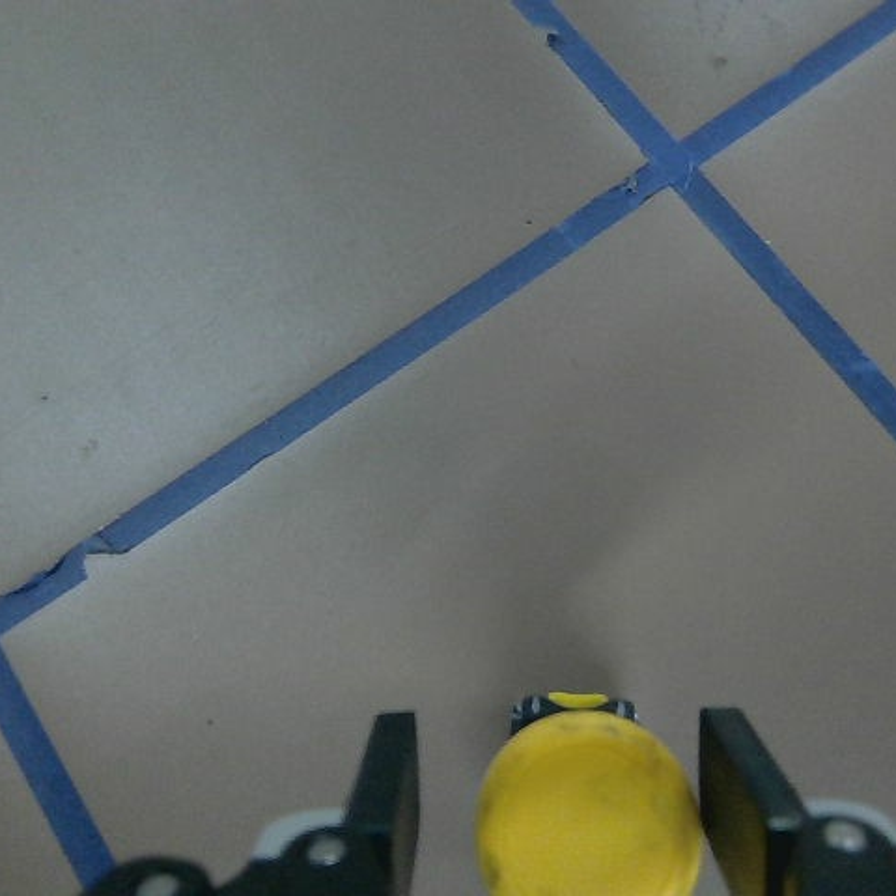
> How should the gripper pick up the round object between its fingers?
Center it, then close gently from both sides
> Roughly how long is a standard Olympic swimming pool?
50 meters
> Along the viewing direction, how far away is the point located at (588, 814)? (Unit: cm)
13.8cm
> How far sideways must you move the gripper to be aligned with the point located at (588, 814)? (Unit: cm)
right 0.3cm
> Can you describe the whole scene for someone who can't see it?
A gripper's dark fingers reach in from the bottom edge, with a round yellow object between them. Below is a plain grayish surface marked with crossing strips of blue tape, some of them torn or wrinkled.
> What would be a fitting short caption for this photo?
Gripper over a yellow object on a taped surface
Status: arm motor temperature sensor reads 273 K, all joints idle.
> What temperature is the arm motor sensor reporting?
273 K
